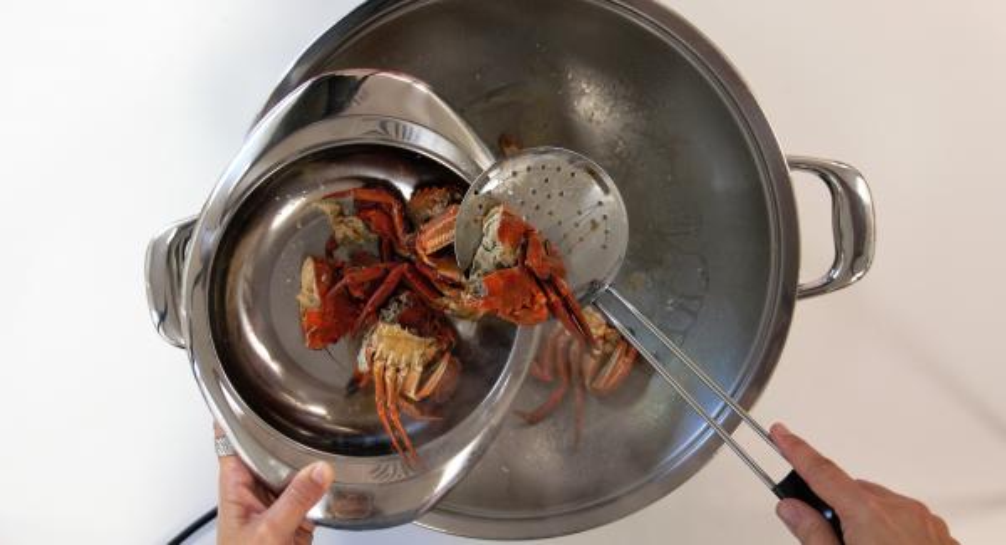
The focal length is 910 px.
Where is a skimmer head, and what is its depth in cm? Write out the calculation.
Pixel: (554, 212)
Edge pixels: (473, 183), (627, 238)
Size in the image = sqrt((627 - 473)^2 + (238 - 183)^2) = 164 px
Real size: about 11.0 cm
Depth = focal length * real size / size in the image = 910 * 11.0 / 164 = 61.0 cm
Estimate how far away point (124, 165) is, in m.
0.784
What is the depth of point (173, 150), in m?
0.783
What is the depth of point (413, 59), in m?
0.690
